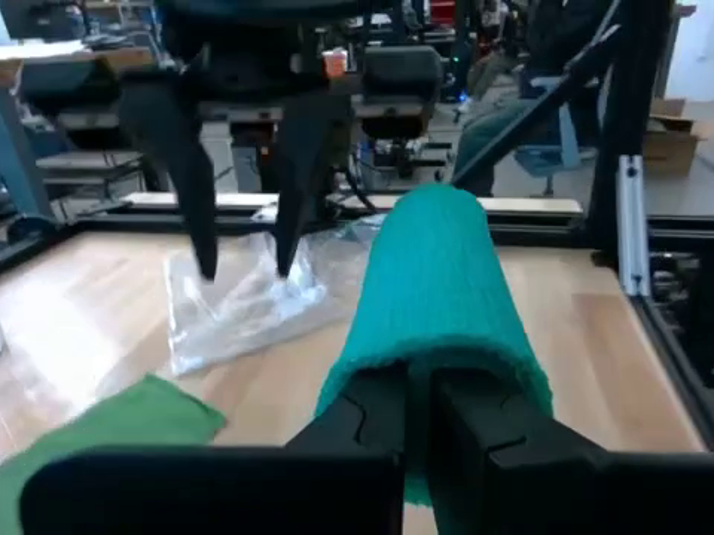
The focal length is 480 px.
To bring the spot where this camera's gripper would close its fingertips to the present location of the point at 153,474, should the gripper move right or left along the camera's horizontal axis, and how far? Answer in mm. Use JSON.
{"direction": "left", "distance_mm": 25}

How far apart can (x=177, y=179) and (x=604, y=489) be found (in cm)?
20.5

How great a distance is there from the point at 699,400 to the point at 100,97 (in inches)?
16.48

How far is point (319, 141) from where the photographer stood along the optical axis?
0.210m

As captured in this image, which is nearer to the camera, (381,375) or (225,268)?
(381,375)

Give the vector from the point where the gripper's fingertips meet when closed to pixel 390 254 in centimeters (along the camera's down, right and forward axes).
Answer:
(-2.3, -0.2, 1.6)

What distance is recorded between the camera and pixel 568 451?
0.057 metres

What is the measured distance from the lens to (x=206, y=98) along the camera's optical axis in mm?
219

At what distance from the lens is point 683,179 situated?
10.045ft

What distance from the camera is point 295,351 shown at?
428mm

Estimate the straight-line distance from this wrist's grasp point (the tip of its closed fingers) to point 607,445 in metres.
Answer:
0.276

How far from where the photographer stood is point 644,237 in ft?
1.624

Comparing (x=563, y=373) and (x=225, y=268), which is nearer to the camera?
(x=563, y=373)

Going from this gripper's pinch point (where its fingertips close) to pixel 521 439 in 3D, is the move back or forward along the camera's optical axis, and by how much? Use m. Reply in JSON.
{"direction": "back", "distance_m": 0.049}

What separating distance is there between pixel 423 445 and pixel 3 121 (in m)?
1.541

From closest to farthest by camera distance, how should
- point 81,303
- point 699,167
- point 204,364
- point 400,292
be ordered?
point 400,292 → point 204,364 → point 81,303 → point 699,167

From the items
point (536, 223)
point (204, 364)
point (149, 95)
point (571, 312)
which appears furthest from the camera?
point (536, 223)

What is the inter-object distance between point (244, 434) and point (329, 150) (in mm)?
221

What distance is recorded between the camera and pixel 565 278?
0.517m

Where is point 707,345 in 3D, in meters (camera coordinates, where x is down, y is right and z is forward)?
(0.095, 0.428, 0.579)

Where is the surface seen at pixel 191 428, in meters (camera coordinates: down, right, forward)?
(0.117, -0.120, 0.349)

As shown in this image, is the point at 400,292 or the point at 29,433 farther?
the point at 29,433

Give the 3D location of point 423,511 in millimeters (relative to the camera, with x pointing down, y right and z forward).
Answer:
(143, 39, 280)

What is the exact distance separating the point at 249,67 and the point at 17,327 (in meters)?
0.441

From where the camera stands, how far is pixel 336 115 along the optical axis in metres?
0.208

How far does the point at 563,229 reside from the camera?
0.584 meters
